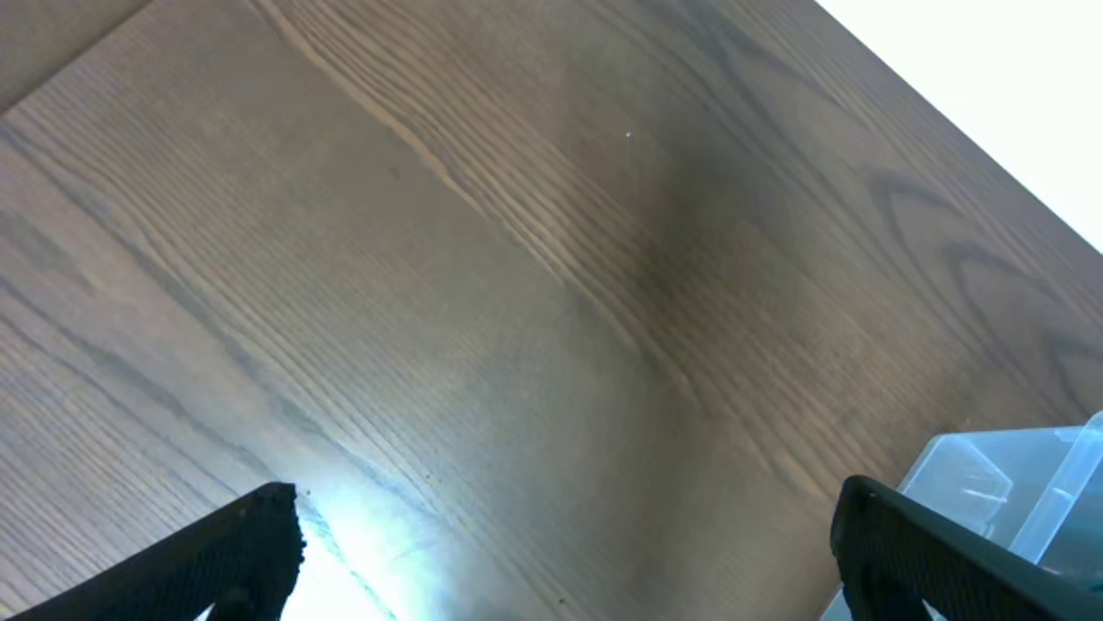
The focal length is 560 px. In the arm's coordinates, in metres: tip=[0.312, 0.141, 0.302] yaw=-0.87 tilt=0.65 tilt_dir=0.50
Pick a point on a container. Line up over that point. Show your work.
Container: at (1012, 482)
Where the gripper would land: (485, 435)
Gap right in the picture ≈ 0.338 m
Gap up in the picture ≈ -0.026 m
Picture right, in the arm's axes = (cos(yaw), sin(yaw)) = (cos(-0.87), sin(-0.87)) = (0.645, -0.764)
Picture up, in the arm's axes = (-sin(yaw), cos(yaw)) = (0.764, 0.645)
Move = gap right × picture right + gap up × picture up = 0.338 × (0.645, -0.764) + (-0.026) × (0.764, 0.645) = (0.198, -0.275) m
Target = tip + move = (0.312, 0.141) + (0.198, -0.275) = (0.510, -0.134) m
Length of the move = √(0.198² + (-0.275)²) = 0.339 m
Lined up before moving (within 0.02 m)? 0.339 ≥ 0.02, so no
